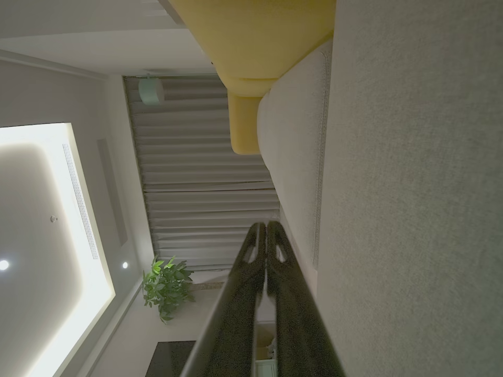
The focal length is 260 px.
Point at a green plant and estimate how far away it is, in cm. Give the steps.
Location: (166, 285)
Edges: (167, 260), (168, 320)
Size in the image = sqrt((168 - 167)^2 + (320 - 260)^2) = 60 px
Physical size ≈ 76.9 cm
Depth = focal length * physical size / size in the image = 260 * 76.9 / 60 = 333.2 cm
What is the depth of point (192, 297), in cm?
373.1
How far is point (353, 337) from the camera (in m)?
0.267
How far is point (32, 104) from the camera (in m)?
2.243
